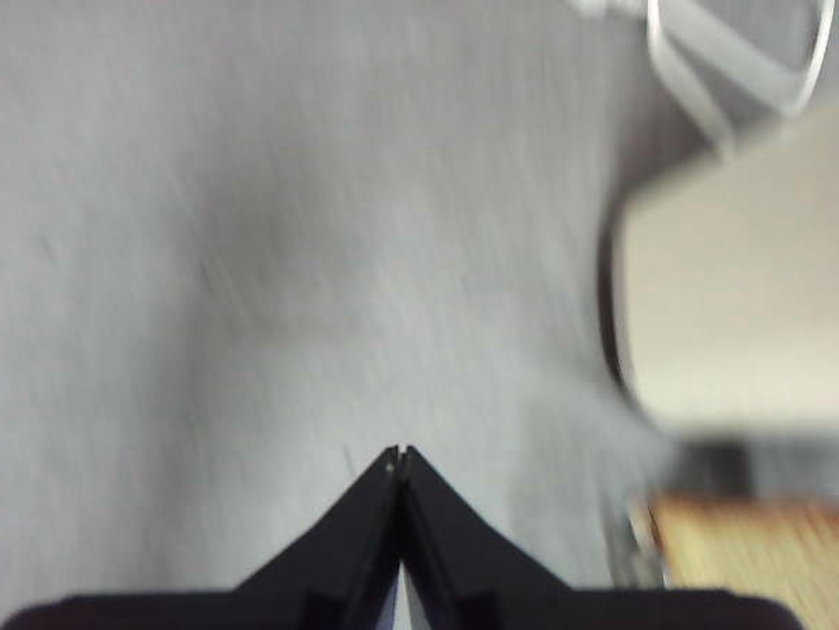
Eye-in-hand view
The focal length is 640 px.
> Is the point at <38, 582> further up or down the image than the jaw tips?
down
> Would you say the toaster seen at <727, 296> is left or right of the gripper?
right
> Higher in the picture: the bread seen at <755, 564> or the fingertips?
the fingertips
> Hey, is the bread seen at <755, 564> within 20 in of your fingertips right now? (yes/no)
yes
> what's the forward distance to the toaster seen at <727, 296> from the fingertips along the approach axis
~18.1 cm
